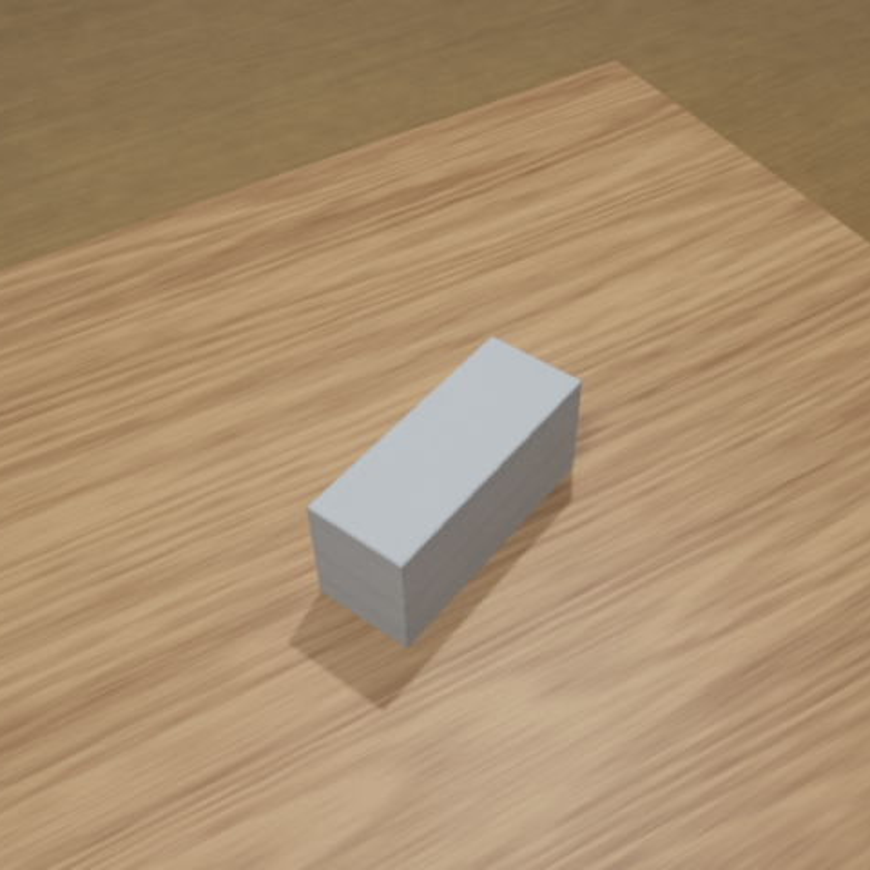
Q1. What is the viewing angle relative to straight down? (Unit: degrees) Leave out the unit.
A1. 43

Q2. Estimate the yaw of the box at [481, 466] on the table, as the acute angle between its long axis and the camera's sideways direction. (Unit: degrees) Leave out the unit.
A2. 52

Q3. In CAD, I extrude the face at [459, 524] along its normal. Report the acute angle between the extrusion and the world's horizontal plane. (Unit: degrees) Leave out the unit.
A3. 0

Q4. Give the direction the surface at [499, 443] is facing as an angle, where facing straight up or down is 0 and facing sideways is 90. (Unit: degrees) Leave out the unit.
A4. 0

